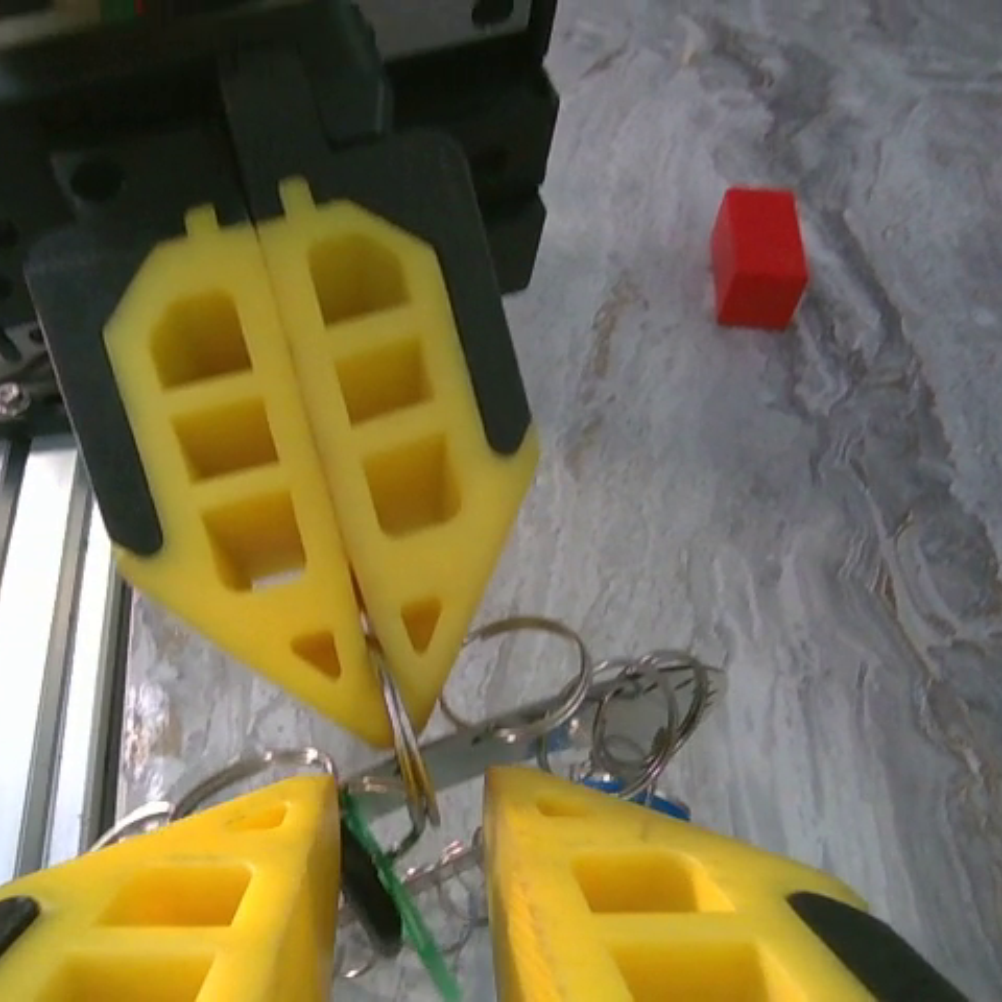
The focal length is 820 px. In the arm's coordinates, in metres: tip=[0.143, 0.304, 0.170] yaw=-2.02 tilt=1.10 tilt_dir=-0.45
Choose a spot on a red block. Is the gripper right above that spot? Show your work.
Red block: pixel (760, 255)
Spot straight below the gripper: (413, 835)
Gap right in the image ≈ 0.148 m
Gap up in the image ≈ 0.255 m
Image right, in the arm's axes = (cos(yaw), sin(yaw)) = (cos(-2.02), sin(-2.02)) = (-0.434, -0.901)
Image up, in the arm's axes = (-sin(yaw), cos(yaw)) = (0.901, -0.434)
Move = gap right × image right + gap up × image up = 0.148 × (-0.434, -0.901) + 0.255 × (0.901, -0.434) = (0.166, -0.244) m
Goal = tip + move = (0.143, 0.304) + (0.166, -0.244) = (0.309, 0.060) m
Length of the move = √(0.166² + (-0.244)²) = 0.295 m
Lined up (within 0.02 m)? 0.295 ≥ 0.02, so no
